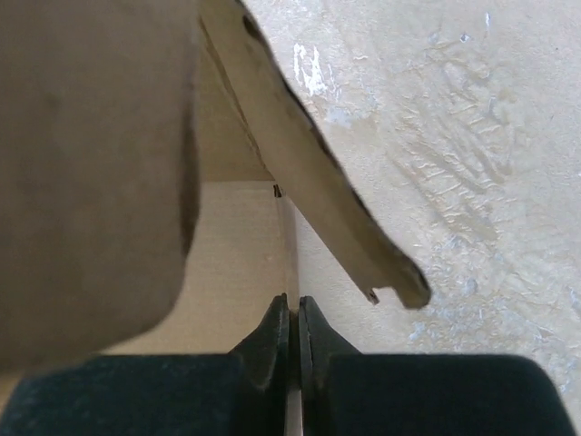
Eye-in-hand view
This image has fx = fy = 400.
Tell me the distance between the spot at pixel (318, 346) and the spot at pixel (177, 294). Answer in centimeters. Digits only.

11.8

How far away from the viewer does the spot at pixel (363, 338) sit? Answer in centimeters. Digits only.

18.4

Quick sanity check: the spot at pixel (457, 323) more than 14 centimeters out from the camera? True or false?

true

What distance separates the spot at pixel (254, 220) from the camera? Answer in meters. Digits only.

0.183

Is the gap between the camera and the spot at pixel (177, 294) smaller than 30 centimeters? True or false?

true

